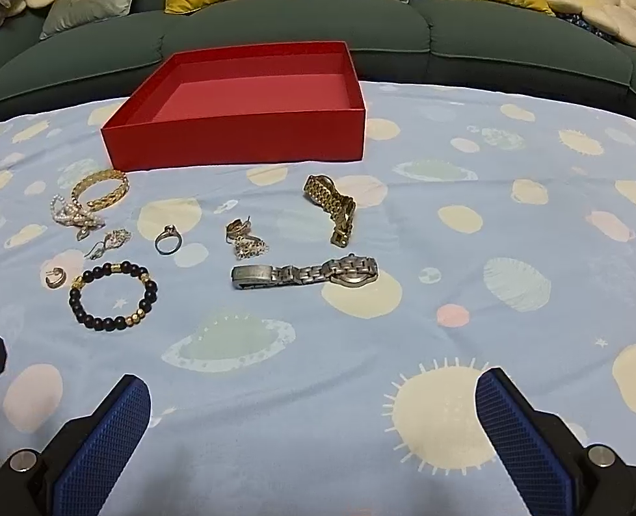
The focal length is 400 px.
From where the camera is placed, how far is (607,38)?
37.06 inches

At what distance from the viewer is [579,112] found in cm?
45.6

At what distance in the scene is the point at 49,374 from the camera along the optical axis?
0.640 ft

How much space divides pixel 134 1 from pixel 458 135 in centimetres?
141.4

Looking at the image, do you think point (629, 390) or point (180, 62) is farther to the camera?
point (180, 62)

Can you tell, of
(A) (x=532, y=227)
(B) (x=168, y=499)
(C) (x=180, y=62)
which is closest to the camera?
(B) (x=168, y=499)

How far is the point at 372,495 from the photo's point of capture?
154mm

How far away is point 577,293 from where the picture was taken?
0.232 meters

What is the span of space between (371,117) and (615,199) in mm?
271

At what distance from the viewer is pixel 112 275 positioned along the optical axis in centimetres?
25.3

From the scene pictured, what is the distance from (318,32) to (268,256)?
83.7 centimetres

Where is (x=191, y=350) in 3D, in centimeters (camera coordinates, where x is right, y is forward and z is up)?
(-7.0, 21.1, -5.2)

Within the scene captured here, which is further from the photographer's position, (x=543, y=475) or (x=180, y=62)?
(x=180, y=62)

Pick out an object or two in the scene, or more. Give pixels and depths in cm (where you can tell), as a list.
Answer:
- small silver ring [168,240]
- silver link wristwatch [306,274]: 25.0 cm
- planet-print blue tablecloth [504,238]: 27.2 cm
- gold watch band [332,209]

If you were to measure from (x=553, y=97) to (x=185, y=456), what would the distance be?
120.8 centimetres

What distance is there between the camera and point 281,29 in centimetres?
88.9

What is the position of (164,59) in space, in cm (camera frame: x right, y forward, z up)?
(-40.6, 91.4, 52.8)

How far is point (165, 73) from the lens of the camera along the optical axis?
45.3 centimetres
